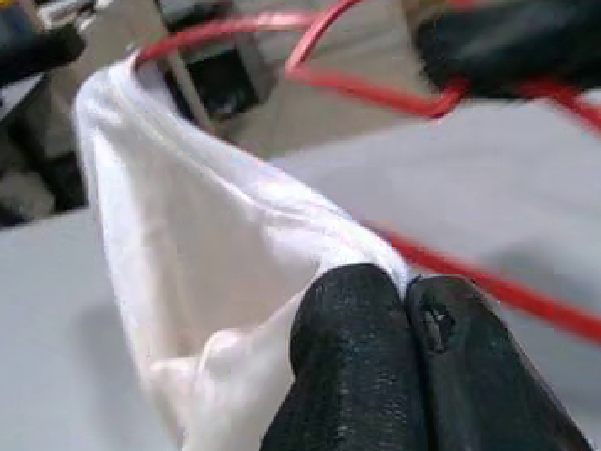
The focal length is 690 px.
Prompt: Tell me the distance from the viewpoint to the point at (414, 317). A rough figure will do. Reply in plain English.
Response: It's 0.08 meters away.

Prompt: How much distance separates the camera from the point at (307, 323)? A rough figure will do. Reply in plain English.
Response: Depth: 0.08 meters.

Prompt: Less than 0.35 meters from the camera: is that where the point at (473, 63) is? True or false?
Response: true

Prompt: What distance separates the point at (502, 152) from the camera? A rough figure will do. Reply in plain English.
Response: Its depth is about 0.47 meters.

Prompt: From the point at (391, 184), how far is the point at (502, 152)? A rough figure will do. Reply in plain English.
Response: approx 0.08 meters

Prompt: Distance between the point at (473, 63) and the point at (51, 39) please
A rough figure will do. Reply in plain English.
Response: I'd say 0.95 meters.

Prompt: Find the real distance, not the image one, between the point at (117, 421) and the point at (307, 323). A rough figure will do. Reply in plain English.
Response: Roughly 0.32 meters.

